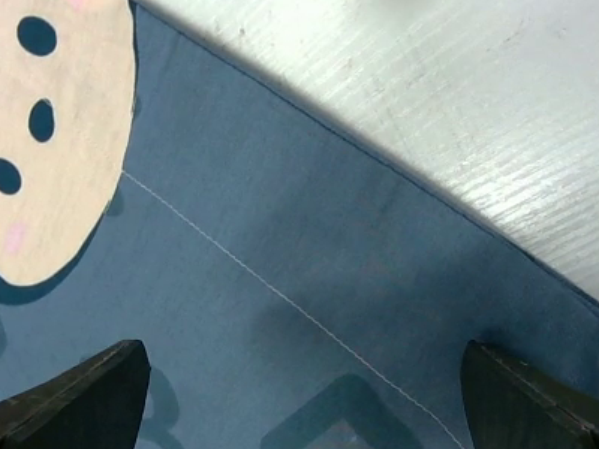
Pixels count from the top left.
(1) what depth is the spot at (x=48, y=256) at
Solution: About 227 millimeters
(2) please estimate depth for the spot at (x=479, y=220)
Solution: About 146 millimeters
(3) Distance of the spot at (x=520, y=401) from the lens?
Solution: About 105 millimeters
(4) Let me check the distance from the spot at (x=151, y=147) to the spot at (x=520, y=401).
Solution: About 142 millimeters
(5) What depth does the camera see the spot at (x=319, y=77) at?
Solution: About 168 millimeters
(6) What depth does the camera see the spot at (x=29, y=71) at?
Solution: About 231 millimeters
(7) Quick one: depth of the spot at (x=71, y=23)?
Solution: About 218 millimeters
